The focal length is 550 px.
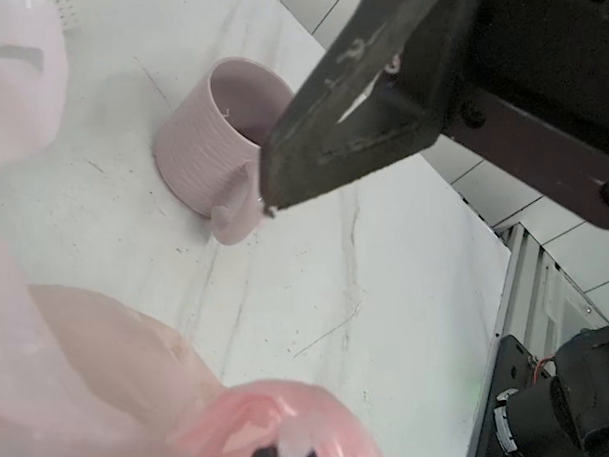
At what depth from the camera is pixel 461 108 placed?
0.153 metres

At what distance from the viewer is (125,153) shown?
16.72 inches

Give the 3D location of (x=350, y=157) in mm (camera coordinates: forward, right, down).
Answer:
(120, 10, -15)

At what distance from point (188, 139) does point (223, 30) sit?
22.8cm

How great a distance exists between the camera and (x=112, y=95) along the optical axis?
0.442 m

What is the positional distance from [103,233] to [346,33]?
0.320 m

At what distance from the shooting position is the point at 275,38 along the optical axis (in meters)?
0.640

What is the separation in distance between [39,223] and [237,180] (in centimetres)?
14.0

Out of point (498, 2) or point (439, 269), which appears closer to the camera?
point (498, 2)

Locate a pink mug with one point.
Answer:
(215,144)

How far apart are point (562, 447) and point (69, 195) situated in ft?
1.416

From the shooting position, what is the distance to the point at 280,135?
0.324 feet

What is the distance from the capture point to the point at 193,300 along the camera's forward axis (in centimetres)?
40.4

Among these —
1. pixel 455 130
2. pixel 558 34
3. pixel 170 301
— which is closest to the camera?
pixel 558 34

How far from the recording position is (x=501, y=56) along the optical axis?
0.473 feet

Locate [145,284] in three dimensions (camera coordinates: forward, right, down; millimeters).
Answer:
(385, -112, 35)

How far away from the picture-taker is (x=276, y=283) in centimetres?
46.1

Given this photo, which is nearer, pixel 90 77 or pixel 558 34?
pixel 558 34
